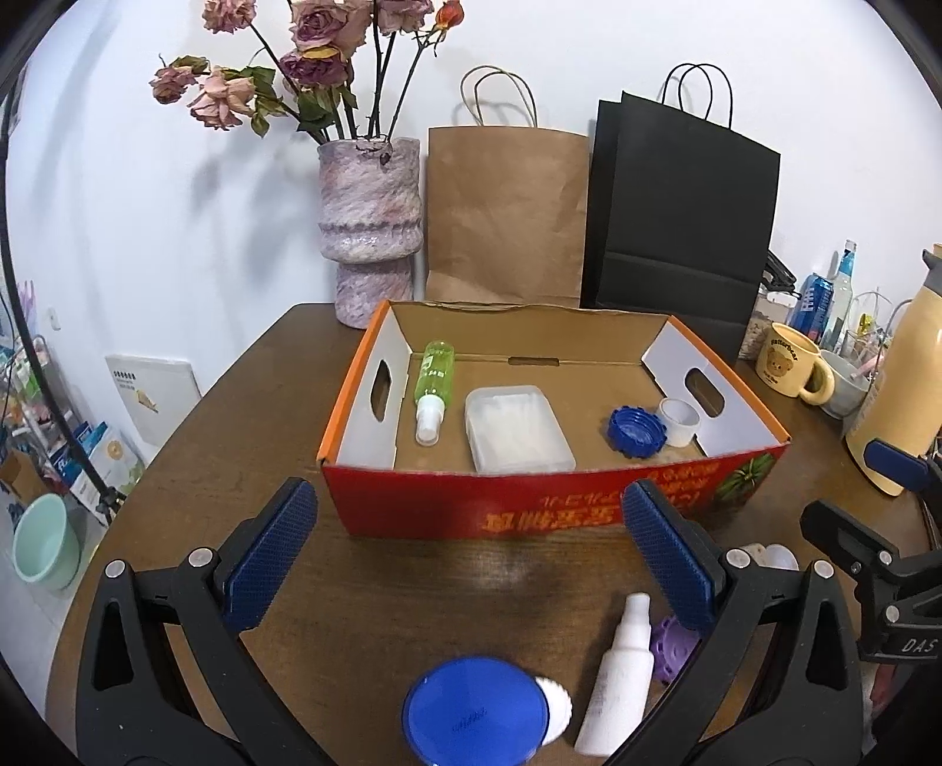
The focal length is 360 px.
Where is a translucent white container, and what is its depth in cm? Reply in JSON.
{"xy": [515, 435], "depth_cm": 24.4}
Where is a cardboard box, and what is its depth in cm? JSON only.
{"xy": [593, 363], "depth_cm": 40.1}
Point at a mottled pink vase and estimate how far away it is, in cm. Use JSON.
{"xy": [371, 203], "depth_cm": 35.1}
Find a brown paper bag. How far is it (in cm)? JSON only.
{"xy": [505, 192], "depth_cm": 39.6}
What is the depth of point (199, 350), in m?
0.61
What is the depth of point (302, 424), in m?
0.29
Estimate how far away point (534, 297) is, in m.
0.45
